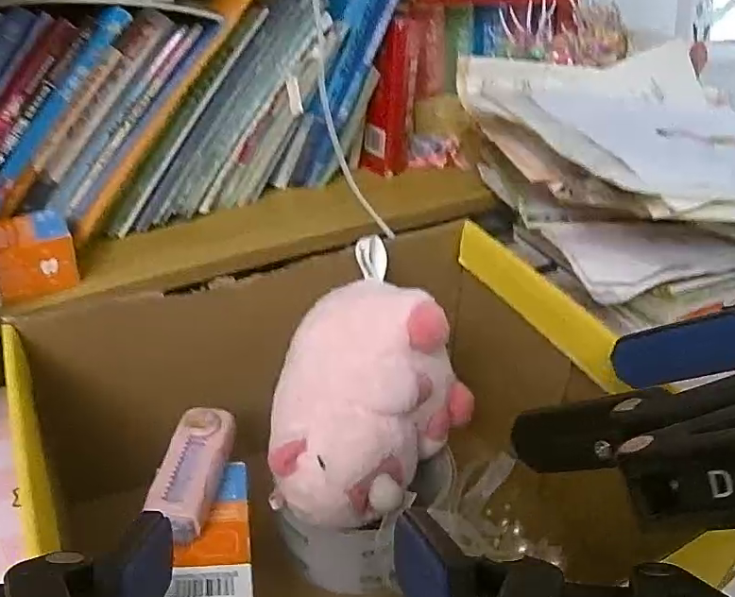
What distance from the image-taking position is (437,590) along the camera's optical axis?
10.4 cm

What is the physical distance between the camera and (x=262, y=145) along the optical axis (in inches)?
21.98

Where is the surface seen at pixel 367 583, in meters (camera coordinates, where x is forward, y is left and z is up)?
(0.300, -0.002, -0.128)

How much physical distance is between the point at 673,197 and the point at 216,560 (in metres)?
0.34

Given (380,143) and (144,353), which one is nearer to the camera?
(144,353)

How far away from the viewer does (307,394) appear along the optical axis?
29.1cm

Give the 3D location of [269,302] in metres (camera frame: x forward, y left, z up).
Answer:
(0.338, 0.047, -0.002)

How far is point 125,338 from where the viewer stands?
311 mm

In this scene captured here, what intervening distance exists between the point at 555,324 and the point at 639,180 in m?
0.16

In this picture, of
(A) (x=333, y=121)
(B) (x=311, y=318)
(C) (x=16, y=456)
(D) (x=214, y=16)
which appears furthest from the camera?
(A) (x=333, y=121)

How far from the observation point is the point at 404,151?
0.64 meters

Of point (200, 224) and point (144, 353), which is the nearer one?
point (144, 353)

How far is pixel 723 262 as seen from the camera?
1.564ft

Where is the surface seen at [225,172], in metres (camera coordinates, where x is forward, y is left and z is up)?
(0.548, 0.111, 0.101)

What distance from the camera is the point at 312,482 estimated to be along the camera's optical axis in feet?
0.90

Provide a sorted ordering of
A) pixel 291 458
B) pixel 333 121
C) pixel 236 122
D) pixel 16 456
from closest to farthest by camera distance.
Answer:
pixel 16 456
pixel 291 458
pixel 236 122
pixel 333 121

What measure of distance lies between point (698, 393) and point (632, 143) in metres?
0.40

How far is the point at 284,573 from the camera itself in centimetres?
31.0

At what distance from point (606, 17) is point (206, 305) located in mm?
544

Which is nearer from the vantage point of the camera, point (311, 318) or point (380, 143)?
point (311, 318)

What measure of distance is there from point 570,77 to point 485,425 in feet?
1.23

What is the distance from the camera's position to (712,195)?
0.43 metres

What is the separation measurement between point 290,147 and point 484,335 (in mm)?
278
